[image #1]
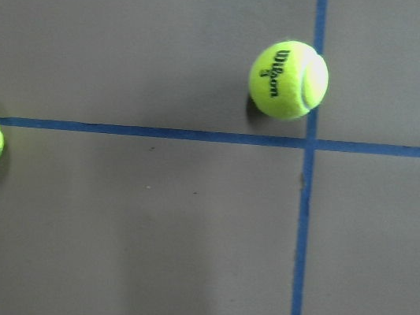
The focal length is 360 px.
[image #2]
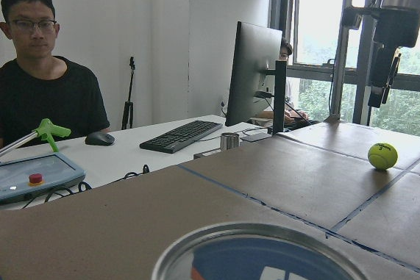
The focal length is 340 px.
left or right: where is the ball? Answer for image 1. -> Right
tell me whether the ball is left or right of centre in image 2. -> Right
